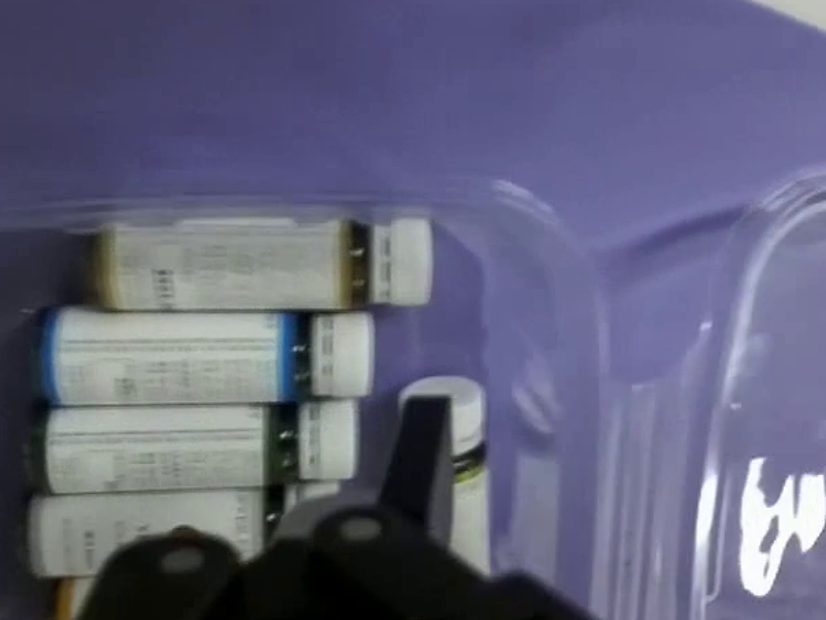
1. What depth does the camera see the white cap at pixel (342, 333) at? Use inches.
Roughly 9.6 inches.
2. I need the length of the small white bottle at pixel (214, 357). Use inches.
Maybe 3.0 inches.
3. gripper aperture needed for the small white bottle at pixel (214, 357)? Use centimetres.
Around 2.1 centimetres, I'd say.
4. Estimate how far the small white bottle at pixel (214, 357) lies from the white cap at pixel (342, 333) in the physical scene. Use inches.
1.2 inches or so.
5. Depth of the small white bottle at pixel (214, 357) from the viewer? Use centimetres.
Approximately 23.6 centimetres.
